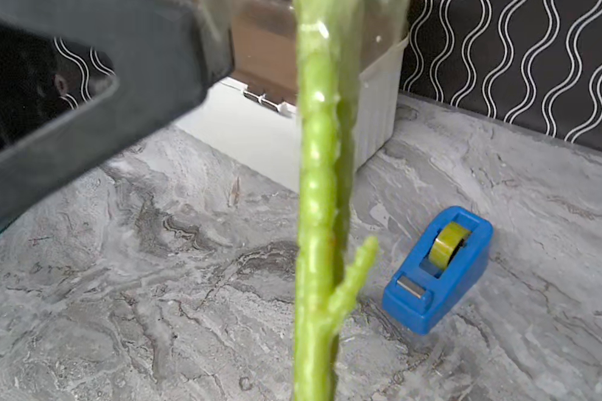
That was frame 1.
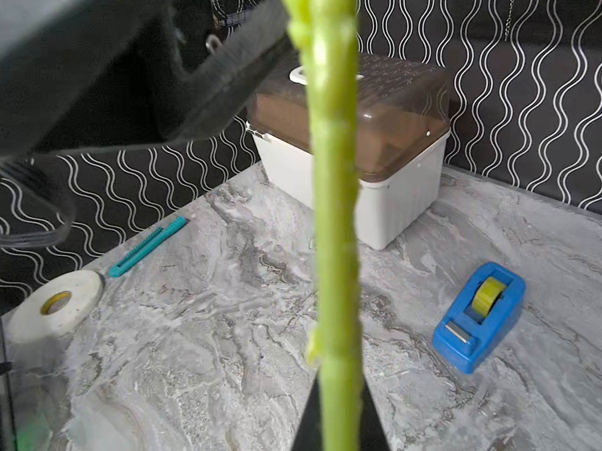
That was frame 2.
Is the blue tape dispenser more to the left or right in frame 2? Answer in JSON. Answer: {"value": "right"}
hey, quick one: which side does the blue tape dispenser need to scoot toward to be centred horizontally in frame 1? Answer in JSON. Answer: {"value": "left"}
